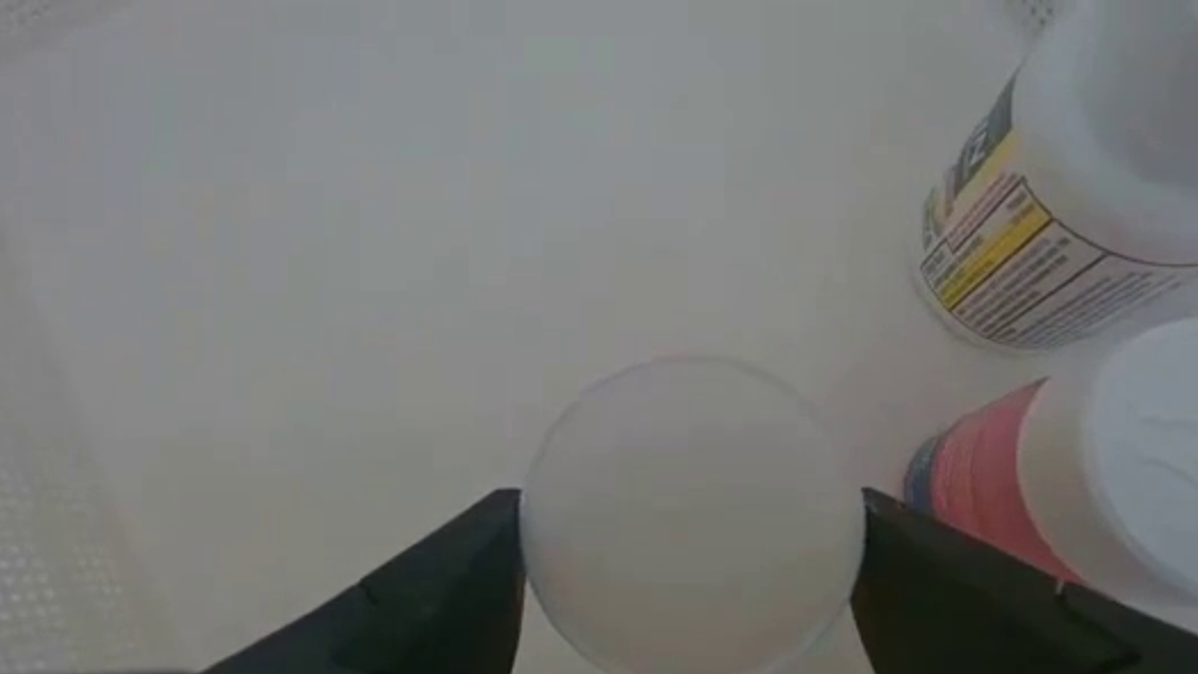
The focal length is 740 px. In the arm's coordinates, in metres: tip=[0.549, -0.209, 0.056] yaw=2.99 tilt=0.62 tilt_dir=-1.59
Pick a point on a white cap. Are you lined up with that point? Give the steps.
White cap: at (693, 504)
Going straight down, the gripper lands at: (687, 534)
Gap right in the image ≈ 0.001 m
Gap up in the image ≈ 0.003 m
Image right, in the arm's axes = (cos(yaw), sin(yaw)) = (cos(2.99), sin(2.99)) = (-0.989, 0.151)
Image up, in the arm's axes = (-sin(yaw), cos(yaw)) = (-0.151, -0.989)
Move = gap right * image right + gap up * image up = 0.001 * (-0.989, 0.151) + 0.003 * (-0.151, -0.989) = (-0.001, -0.003) m
New position = tip + move = (0.549, -0.209) + (-0.001, -0.003) = (0.548, -0.212) m
Length of the move = sqrt((-0.001)^2 + (-0.003)^2) = 0.003 m
Lined up (within 0.02 m)? 0.003 < 0.02, so yes
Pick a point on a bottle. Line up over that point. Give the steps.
Bottle: at (1153, 146)
Going straight down, the gripper lands at: (687, 534)
Gap right in the image ≈ 0.068 m
Gap up in the image ≈ 0.055 m
Image right, in the arm's axes = (cos(yaw), sin(yaw)) = (cos(2.99), sin(2.99)) = (-0.989, 0.151)
Image up, in the arm's axes = (-sin(yaw), cos(yaw)) = (-0.151, -0.989)
Move = gap right * image right + gap up * image up = 0.068 * (-0.989, 0.151) + 0.055 * (-0.151, -0.989) = (-0.076, -0.044) m
New position = tip + move = (0.549, -0.209) + (-0.076, -0.044) = (0.473, -0.253) m
Length of the move = sqrt((-0.076)^2 + (-0.044)^2) = 0.088 m
Lined up already (within 0.02 m)? 0.088 >= 0.02, so no
